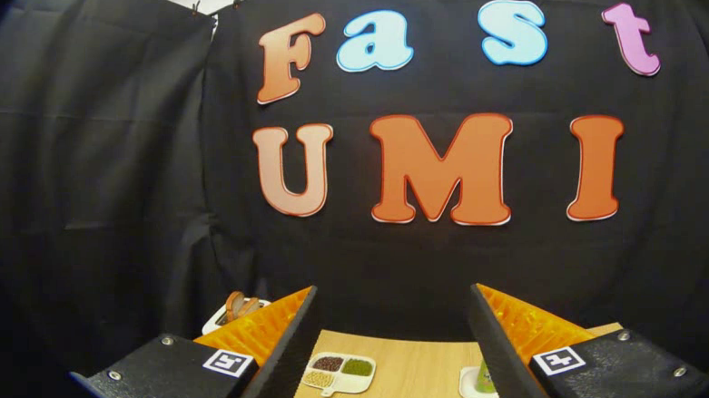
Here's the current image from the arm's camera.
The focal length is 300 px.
**Question:** What's the depth of the surface at x=584, y=207 in this frame, in inches? Answer in JSON.
**Answer:** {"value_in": 22.7}

**Question:** Which is closer: the surface at x=231, y=169, the surface at x=482, y=25? Answer in JSON.
**Answer:** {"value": "surface at x=482, y=25"}

**Question:** What is the depth value of the surface at x=578, y=216, in inches? Answer in JSON.
**Answer:** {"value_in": 23.1}

**Question:** Is the separation between the surface at x=457, y=23 and the camera under 10 in? Answer in JSON.
**Answer:** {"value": false}

**Question:** From where this photo was taken, how far away is the surface at x=528, y=39, in inches? Answer in JSON.
**Answer:** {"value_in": 21.6}

**Question:** Less than 10 in between the lens and the surface at x=313, y=374? Answer in JSON.
**Answer:** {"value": false}

**Question:** Please give distance of the surface at x=528, y=39 from the surface at x=482, y=25. Report lengths in inches. Answer in JSON.
**Answer:** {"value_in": 5.1}

**Question:** Give an estimate of the distance between the surface at x=578, y=216 and the surface at x=313, y=374. Report lengths in inches. Answer in JSON.
**Answer:** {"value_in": 30.3}

